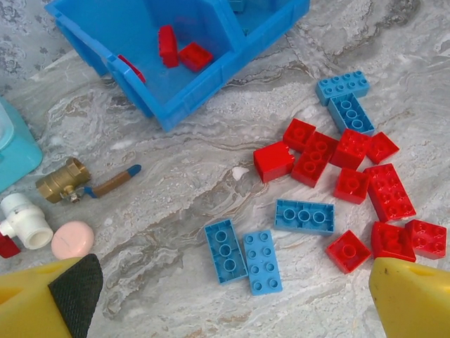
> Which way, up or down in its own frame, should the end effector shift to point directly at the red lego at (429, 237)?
down
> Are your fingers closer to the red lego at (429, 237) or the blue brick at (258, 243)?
the blue brick
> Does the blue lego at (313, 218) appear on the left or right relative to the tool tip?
right
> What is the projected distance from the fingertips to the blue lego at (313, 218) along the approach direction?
roughly 18.1 cm
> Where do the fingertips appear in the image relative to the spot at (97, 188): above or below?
below
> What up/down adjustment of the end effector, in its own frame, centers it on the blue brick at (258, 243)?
13.0 cm down
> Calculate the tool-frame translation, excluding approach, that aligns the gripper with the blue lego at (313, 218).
8.9 cm right, 10.7 cm down
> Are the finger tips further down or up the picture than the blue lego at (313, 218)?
down
